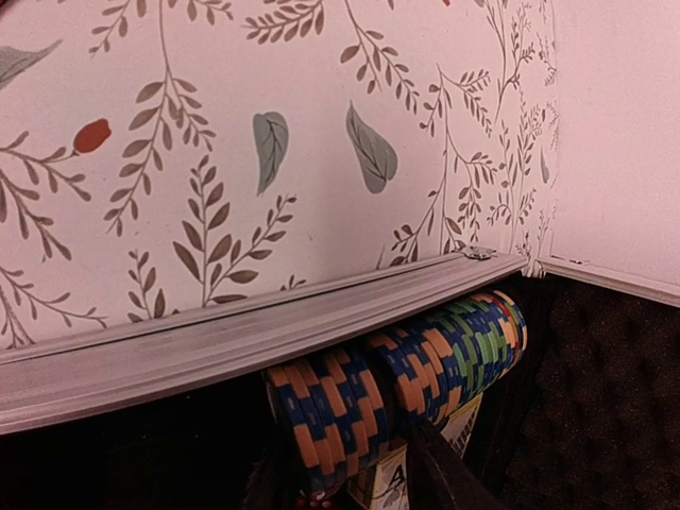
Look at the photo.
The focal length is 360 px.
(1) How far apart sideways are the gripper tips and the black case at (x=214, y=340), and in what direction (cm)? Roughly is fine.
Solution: Left 3 cm
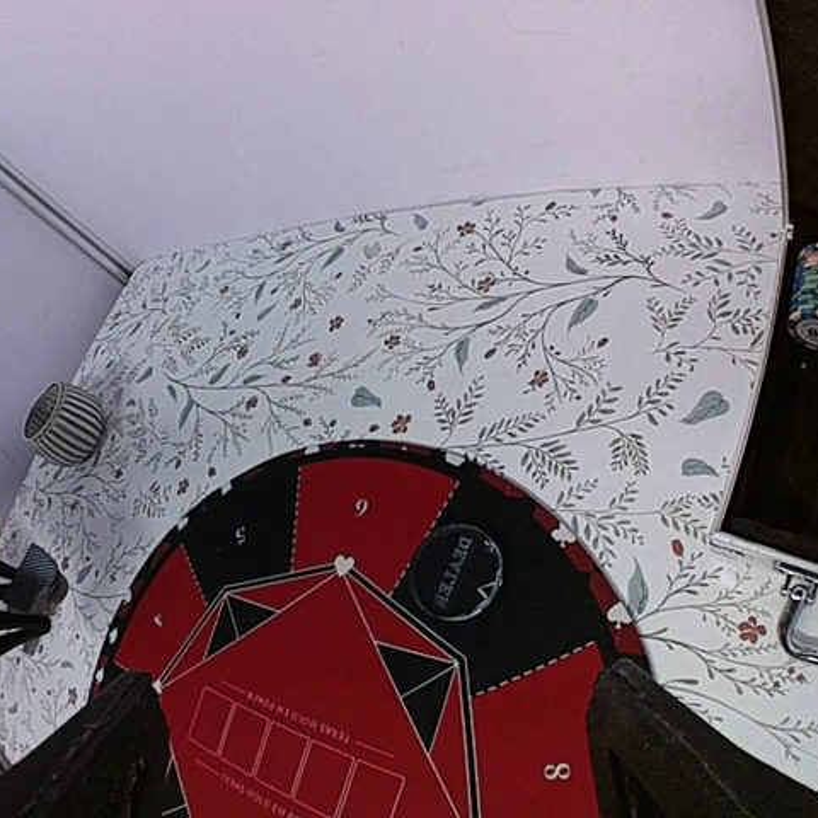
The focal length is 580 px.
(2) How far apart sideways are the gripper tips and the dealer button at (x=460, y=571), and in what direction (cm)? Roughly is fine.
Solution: Right 6 cm
